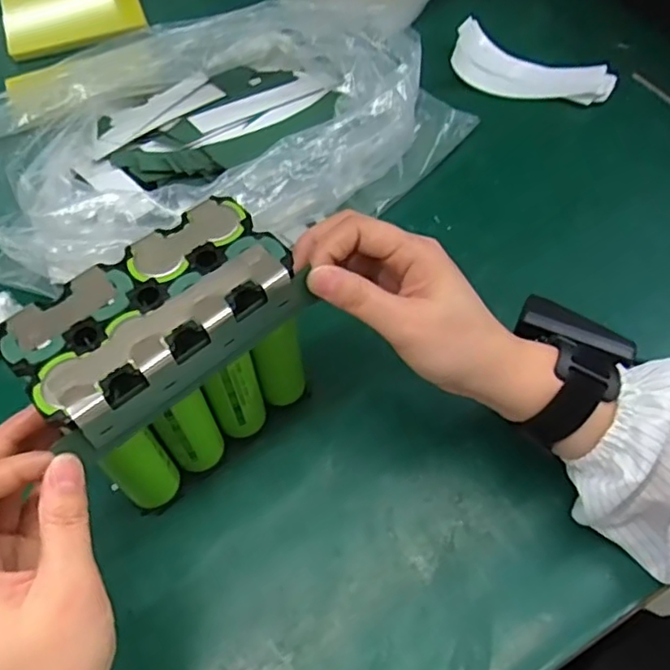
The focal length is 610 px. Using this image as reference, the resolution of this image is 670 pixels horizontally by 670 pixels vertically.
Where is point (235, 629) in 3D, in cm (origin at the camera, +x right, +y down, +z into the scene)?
(-5.7, 16.7, 34.8)

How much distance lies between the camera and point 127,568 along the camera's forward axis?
1.207 ft

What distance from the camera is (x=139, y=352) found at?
0.281 meters

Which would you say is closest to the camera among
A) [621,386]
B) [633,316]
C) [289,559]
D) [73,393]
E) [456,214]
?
[73,393]

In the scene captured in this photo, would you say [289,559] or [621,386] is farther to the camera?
[289,559]

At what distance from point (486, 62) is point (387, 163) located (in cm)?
17.6

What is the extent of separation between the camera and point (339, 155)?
0.452 metres

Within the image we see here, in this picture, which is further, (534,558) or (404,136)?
(404,136)

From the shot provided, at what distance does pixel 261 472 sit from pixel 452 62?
41.0 cm

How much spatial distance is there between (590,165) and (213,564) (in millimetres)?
430

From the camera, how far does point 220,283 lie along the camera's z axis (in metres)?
0.298

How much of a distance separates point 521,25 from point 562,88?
0.517 feet

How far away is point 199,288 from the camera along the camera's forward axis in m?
0.297

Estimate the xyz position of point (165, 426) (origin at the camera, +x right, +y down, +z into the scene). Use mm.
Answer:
(-92, 50, 333)

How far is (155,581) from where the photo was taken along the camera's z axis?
365 mm

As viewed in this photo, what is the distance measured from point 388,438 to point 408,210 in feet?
0.645

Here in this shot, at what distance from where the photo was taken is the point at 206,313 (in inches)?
11.40

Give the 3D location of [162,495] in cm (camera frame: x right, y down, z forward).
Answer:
(-10.6, 9.9, 37.6)

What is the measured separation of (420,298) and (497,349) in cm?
4.9

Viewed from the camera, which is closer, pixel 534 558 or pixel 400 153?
pixel 534 558

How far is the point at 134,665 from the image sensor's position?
1.111 feet

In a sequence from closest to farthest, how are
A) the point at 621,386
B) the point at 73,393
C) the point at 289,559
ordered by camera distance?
the point at 73,393
the point at 621,386
the point at 289,559

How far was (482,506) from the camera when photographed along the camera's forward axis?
37.7 cm
